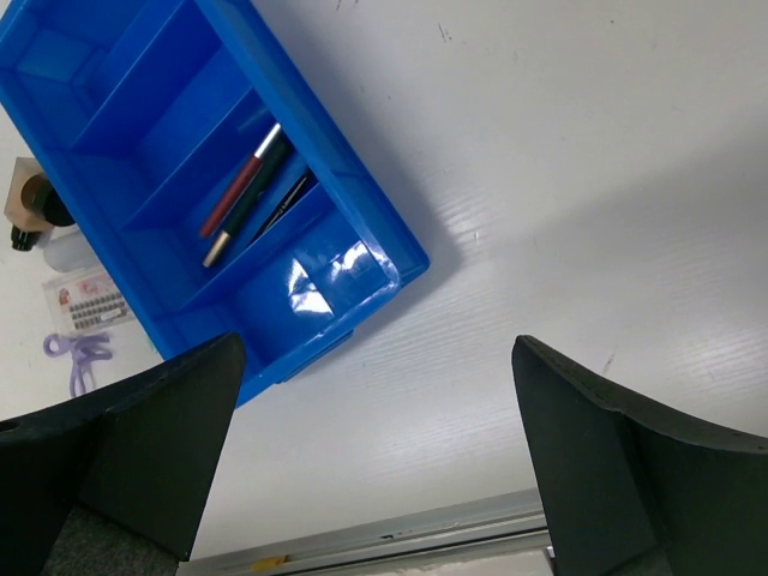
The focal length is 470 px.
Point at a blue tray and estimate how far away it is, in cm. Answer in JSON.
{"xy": [142, 101], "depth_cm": 38.4}
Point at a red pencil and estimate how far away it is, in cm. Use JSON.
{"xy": [252, 167], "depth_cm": 37.7}
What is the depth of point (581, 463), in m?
0.091
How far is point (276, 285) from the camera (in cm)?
40.3
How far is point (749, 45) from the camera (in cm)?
27.3
